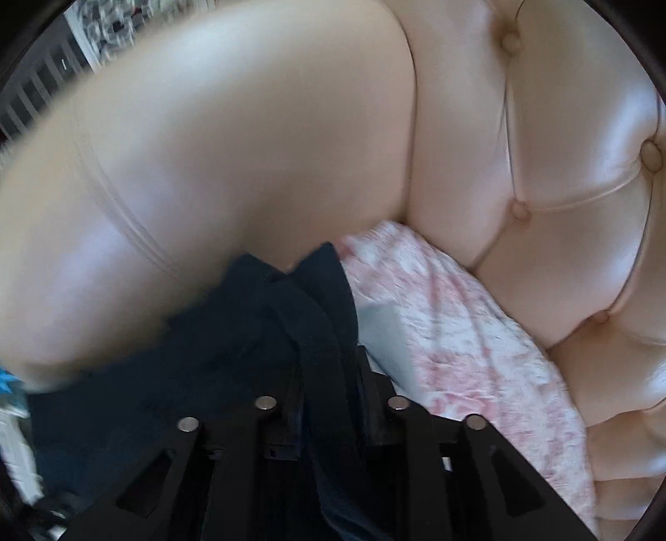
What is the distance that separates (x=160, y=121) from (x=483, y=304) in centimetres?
25.6

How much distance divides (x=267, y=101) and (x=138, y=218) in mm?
99

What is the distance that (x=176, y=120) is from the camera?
9.5 centimetres

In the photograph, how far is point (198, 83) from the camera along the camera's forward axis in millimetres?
89

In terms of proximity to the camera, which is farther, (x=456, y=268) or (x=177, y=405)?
(x=456, y=268)

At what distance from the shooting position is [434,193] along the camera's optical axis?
0.184m

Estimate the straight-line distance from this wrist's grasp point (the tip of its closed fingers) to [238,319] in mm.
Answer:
54

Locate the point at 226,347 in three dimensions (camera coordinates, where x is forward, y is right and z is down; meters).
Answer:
(0.124, -0.054, 0.032)

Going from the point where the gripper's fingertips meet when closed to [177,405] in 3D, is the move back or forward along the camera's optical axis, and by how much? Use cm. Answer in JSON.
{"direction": "back", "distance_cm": 2.5}

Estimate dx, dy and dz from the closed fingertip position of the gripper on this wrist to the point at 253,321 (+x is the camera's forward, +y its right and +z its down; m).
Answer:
(0.001, -0.041, -0.018)

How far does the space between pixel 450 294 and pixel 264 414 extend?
0.173 m

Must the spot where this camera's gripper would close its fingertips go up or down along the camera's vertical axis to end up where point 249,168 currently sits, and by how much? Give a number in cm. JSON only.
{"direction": "up", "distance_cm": 10.6}

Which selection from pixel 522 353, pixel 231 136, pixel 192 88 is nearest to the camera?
pixel 192 88

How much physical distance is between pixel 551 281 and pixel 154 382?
262 mm

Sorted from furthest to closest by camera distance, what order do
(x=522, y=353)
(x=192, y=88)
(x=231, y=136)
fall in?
(x=522, y=353) > (x=231, y=136) > (x=192, y=88)

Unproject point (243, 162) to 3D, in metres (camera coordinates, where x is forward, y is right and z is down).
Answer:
(0.132, -0.051, -0.072)

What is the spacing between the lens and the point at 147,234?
0.406ft

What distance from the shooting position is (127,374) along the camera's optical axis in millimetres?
112

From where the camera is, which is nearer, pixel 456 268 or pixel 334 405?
pixel 334 405

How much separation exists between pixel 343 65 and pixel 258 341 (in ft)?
0.558

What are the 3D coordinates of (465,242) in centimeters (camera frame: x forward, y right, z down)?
(19.1, 11.1, -3.6)

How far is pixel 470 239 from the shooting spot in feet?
0.610

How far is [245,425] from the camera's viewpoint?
2.49 inches

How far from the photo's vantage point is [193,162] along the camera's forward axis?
0.380 feet

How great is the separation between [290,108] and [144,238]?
116mm

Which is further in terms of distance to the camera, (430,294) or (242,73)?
(430,294)

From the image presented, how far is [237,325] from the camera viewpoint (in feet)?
0.427
